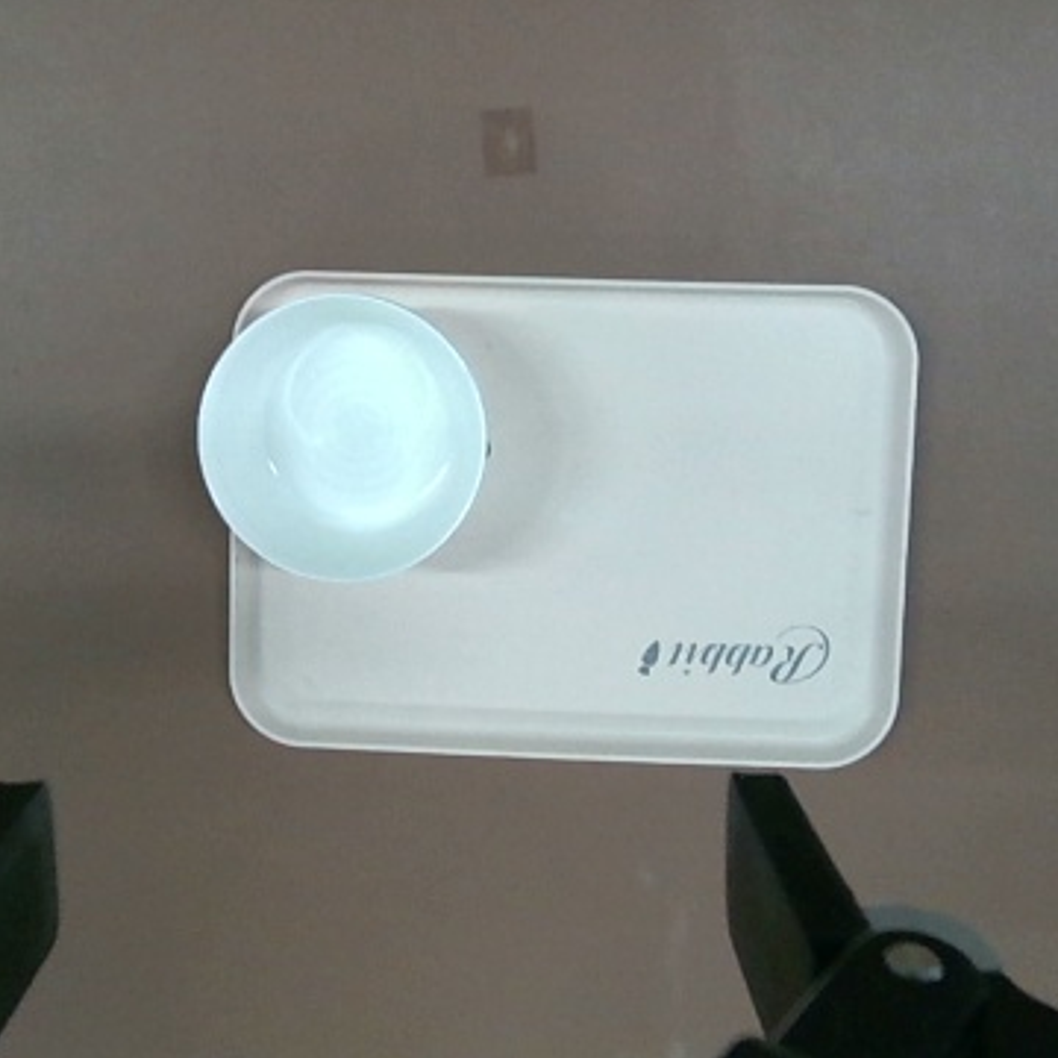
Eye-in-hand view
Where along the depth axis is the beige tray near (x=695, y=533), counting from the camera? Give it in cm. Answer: about 51.9 cm
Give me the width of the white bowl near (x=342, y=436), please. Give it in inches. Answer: about 4.8 in
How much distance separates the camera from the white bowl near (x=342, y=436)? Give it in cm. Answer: about 50.6 cm
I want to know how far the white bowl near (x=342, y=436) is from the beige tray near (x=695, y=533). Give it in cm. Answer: about 16.6 cm
